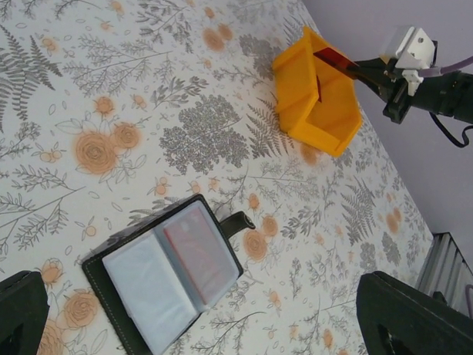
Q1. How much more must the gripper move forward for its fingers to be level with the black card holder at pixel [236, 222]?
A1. approximately 25.6 centimeters

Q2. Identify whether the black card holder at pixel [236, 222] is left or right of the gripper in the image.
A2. right

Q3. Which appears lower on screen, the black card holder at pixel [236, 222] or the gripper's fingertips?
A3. the gripper's fingertips

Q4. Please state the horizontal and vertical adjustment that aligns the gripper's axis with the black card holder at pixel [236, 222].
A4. 4.2 centimeters right; 14.9 centimeters down

